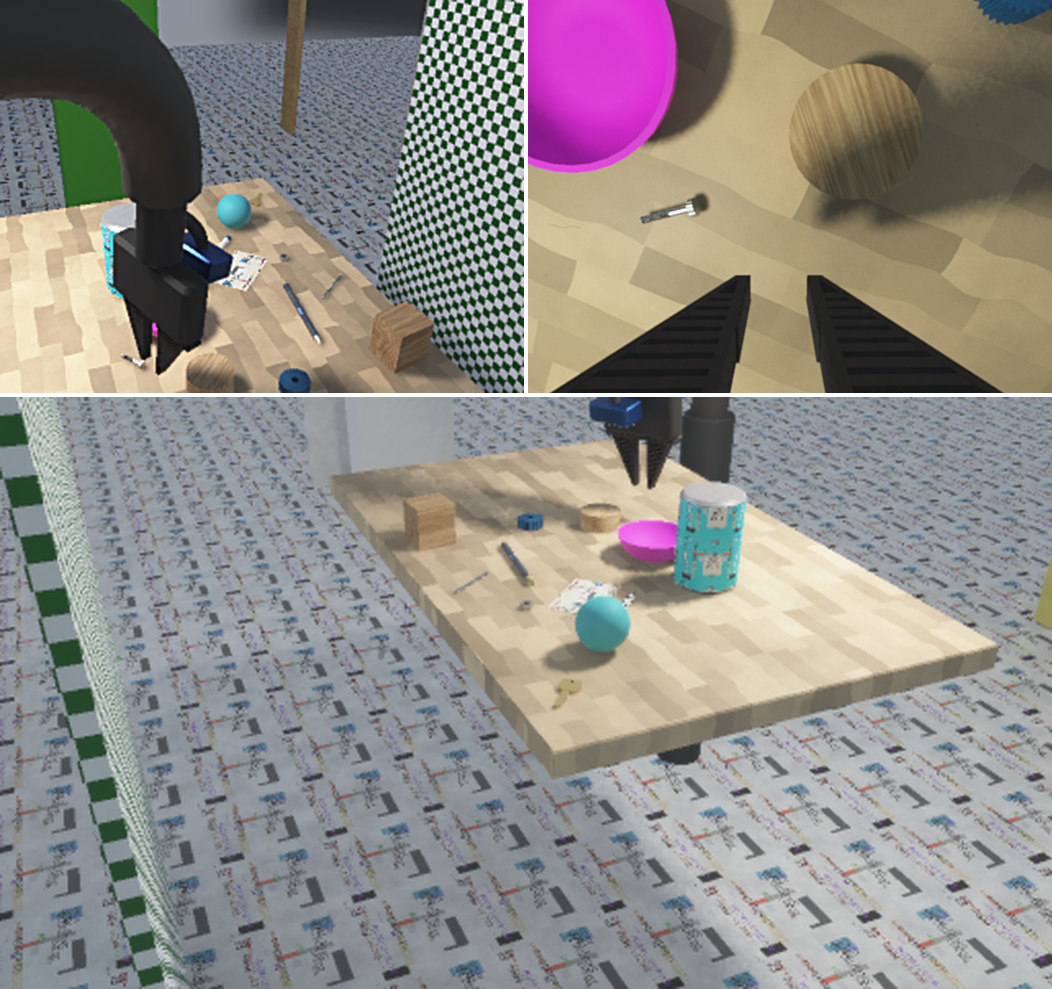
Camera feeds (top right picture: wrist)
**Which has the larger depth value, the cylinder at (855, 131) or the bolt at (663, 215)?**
bolt

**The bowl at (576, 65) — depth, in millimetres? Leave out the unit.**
134

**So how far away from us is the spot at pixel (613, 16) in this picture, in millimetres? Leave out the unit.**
129

